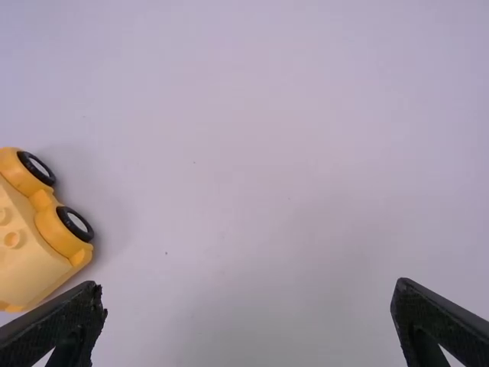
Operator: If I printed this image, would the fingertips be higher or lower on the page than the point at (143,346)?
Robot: higher
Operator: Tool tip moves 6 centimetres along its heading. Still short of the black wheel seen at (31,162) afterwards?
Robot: yes
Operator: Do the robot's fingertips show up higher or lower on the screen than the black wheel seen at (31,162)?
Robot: lower
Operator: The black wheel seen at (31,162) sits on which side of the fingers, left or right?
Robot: left
